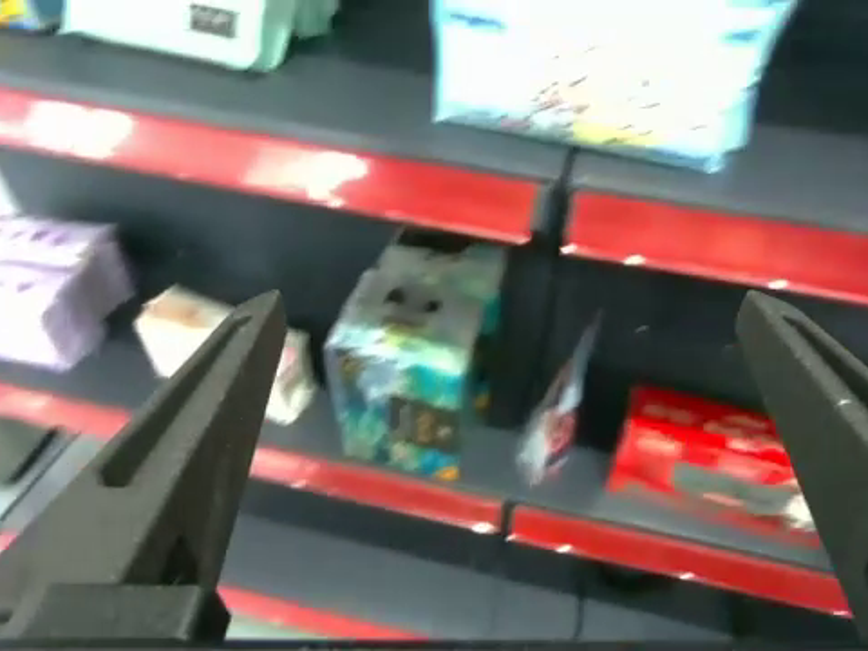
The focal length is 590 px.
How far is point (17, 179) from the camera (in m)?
0.877
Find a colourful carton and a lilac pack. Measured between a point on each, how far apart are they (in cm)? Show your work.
Colourful carton: at (409, 353), depth ≈ 55.2 cm
Lilac pack: at (11, 288), depth ≈ 76.5 cm
Difference in the image plane ≈ 54.6 cm
Depth difference = 76.5 - 55.2 = 21.3 cm
Total distance = √(difference in the image plane² + depth difference²) = √(54.6² + 21.3²) = 58.6 cm
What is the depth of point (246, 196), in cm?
80.9
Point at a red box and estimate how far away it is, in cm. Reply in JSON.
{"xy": [717, 451], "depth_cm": 59.6}
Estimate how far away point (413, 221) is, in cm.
40.1
